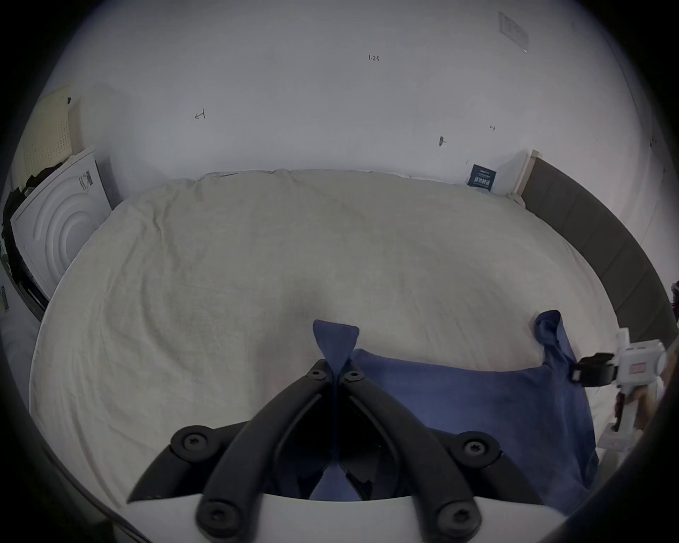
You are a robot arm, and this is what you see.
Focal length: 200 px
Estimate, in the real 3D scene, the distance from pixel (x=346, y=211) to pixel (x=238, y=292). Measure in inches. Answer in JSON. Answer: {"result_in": 11.7}
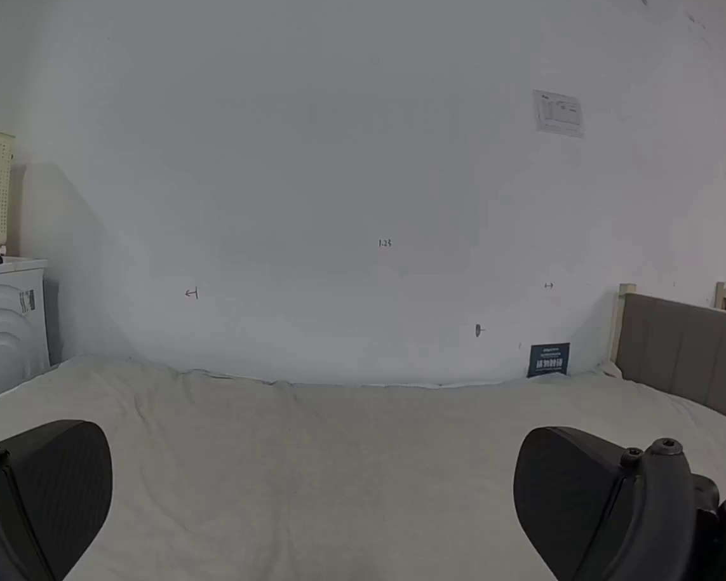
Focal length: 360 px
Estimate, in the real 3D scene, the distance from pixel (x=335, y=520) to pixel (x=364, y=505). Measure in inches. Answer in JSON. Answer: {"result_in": 2.6}
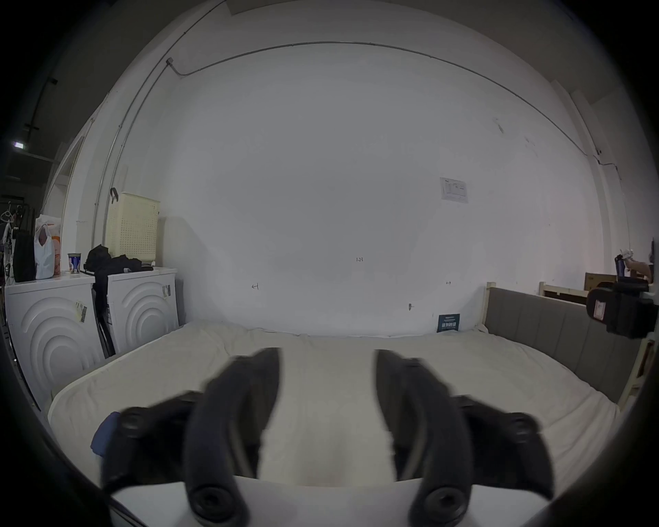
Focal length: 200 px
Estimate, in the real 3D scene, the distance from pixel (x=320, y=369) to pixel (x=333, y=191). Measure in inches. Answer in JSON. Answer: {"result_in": 38.6}
